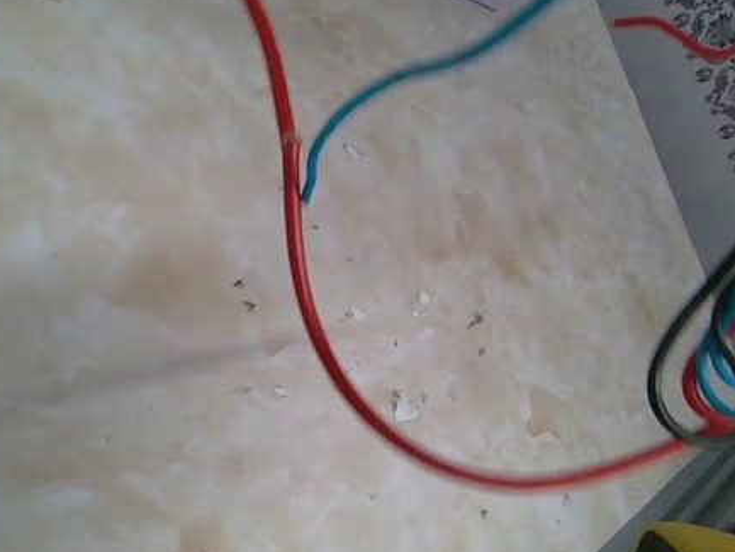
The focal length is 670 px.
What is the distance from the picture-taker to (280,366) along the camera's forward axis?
231 millimetres

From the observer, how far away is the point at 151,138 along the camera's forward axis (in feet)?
0.730

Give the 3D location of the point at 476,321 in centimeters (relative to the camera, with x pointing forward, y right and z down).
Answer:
(33.1, 5.2, 2.2)

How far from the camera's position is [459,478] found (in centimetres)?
28.2

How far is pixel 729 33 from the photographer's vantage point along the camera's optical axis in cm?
67.3

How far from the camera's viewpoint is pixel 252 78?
27.0 centimetres

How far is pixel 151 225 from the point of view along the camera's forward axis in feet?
0.691

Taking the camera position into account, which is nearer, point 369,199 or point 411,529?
point 411,529

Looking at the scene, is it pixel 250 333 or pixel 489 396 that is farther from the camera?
pixel 489 396

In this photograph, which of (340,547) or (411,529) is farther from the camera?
(411,529)

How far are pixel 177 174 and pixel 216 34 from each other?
0.071 metres

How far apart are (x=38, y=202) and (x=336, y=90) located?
16.3 cm

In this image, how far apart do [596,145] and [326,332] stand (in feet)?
1.181

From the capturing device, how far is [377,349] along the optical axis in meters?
0.271

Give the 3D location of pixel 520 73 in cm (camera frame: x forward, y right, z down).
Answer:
(47.4, 10.3, -13.7)

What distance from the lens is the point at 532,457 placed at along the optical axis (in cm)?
32.8

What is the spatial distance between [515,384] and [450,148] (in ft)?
0.423

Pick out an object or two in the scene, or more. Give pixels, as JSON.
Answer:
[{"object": "blue wire", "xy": [438, 63]}, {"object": "red wire", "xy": [306, 313]}]
